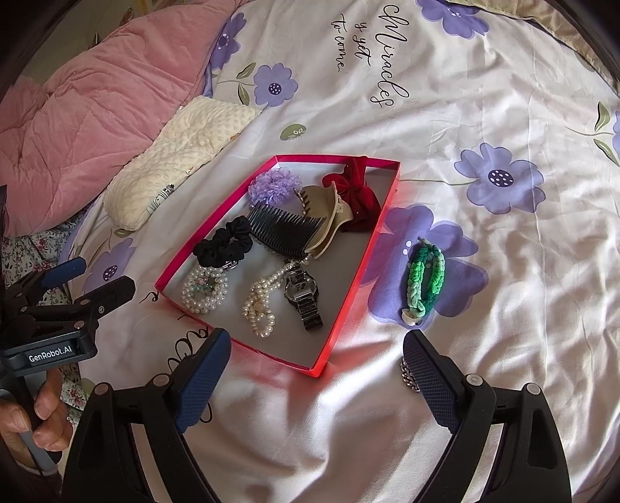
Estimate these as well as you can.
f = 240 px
Estimate depth: the shallow red tray at (351, 294). Reply in plain English.
7 in, roughly.
Using depth, how far is the dark metal wristwatch at (304, 294) from the black hair comb at (285, 232)? Reply in plain English.
The distance is about 3 in.
dist the black scrunchie at (225, 248) to the dark red bow at (359, 197)? Reply in plain English.
Straight line: 6 in.
